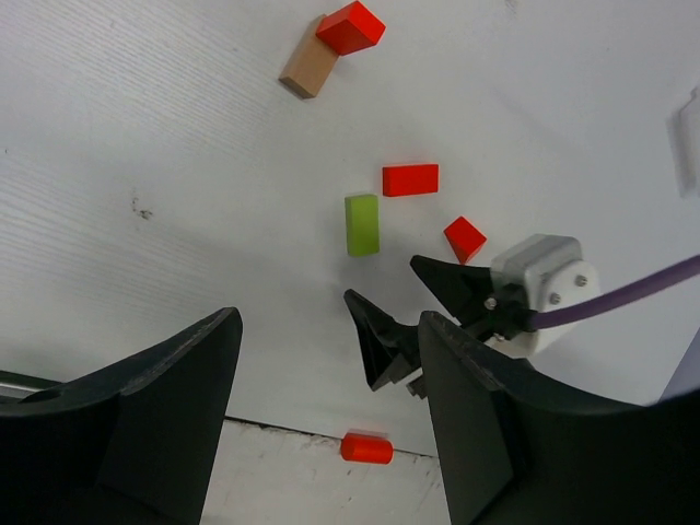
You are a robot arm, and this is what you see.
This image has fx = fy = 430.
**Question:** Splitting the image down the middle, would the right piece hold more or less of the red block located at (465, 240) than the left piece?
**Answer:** More.

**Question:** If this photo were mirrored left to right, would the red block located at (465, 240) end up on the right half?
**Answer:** No.

